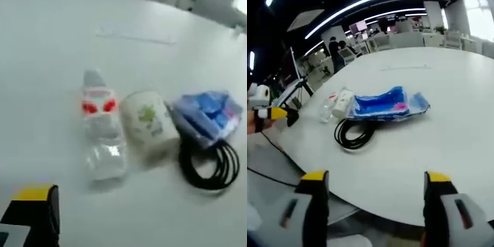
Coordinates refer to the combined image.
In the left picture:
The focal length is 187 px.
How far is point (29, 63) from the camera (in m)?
0.311
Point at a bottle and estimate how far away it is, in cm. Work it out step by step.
Pixel: (102, 128)
Edges: (83, 126), (121, 122)
Apparent size = sqrt((121 - 83)^2 + (126 - 122)^2) = 38 px
True size: about 4.9 cm
Distance from the camera = focal length * true size / apparent size = 187 * 4.9 / 38 = 24.1 cm
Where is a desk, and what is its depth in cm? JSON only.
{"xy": [28, 49], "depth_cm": 33.7}
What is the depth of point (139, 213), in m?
0.207
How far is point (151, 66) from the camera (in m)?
0.460
